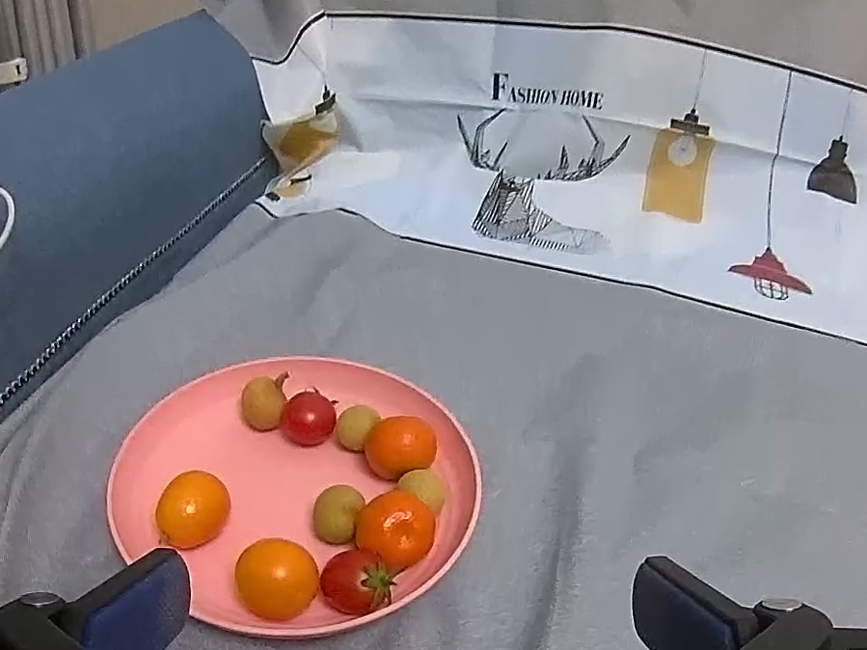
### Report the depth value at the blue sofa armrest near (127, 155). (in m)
0.478 m or so.

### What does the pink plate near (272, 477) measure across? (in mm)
The pink plate near (272, 477): about 195 mm.

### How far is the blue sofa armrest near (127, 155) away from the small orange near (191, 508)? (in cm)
Close to 28.4 cm.

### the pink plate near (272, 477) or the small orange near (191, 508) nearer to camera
The small orange sits closer.

